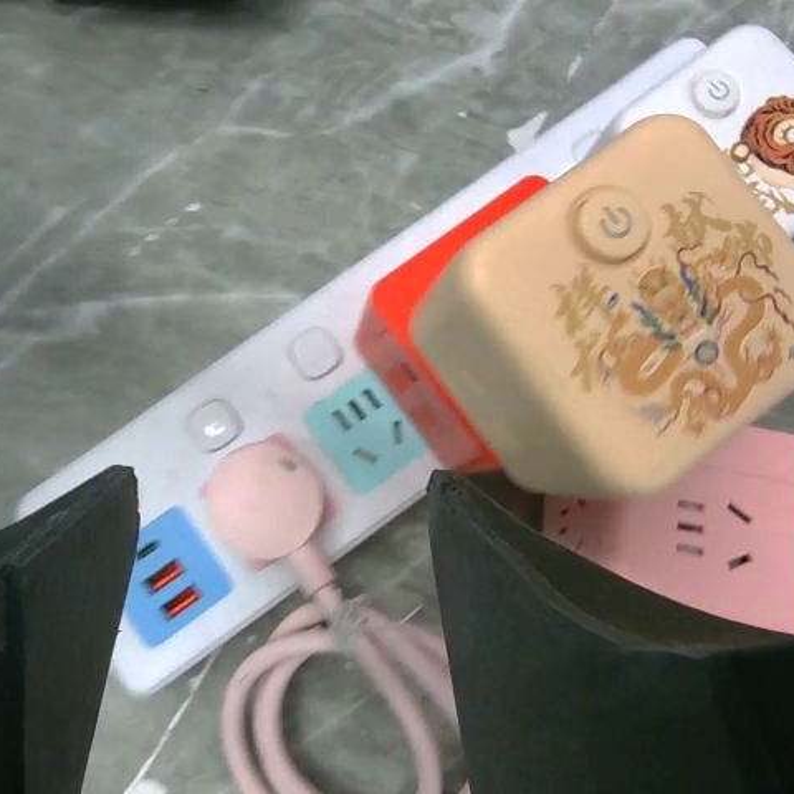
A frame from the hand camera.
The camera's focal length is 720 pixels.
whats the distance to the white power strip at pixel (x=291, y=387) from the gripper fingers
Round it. The gap is 0.10 m.
